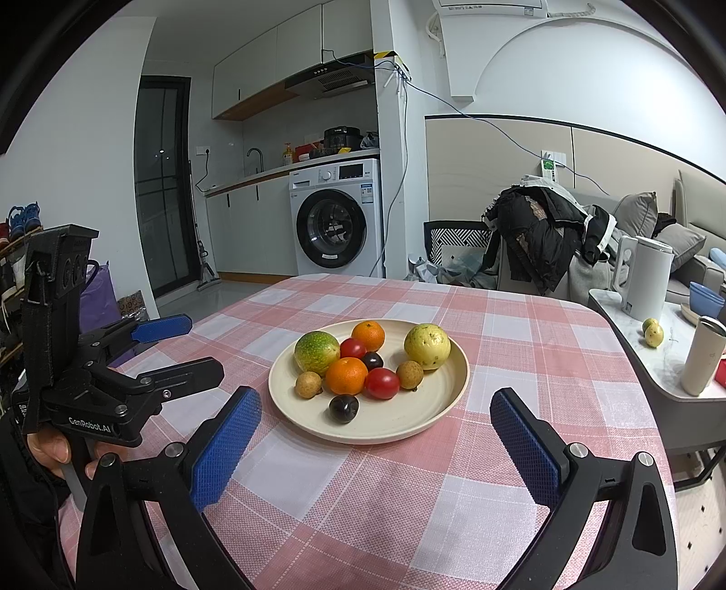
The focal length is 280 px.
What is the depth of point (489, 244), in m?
1.471
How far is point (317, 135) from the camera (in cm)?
194.3
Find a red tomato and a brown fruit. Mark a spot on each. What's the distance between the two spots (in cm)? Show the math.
Red tomato: at (381, 381), depth ≈ 25.2 cm
Brown fruit: at (409, 371), depth ≈ 25.9 cm
Gap across the image ≈ 2.7 cm
Depth gap = 25.9 - 25.2 = 0.7 cm
Straight-line distance = √(gap across the image² + depth gap²) = √(2.7² + 0.7²) = 2.8 cm
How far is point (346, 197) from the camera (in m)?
1.498
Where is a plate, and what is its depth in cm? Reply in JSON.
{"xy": [409, 412], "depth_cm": 23.9}
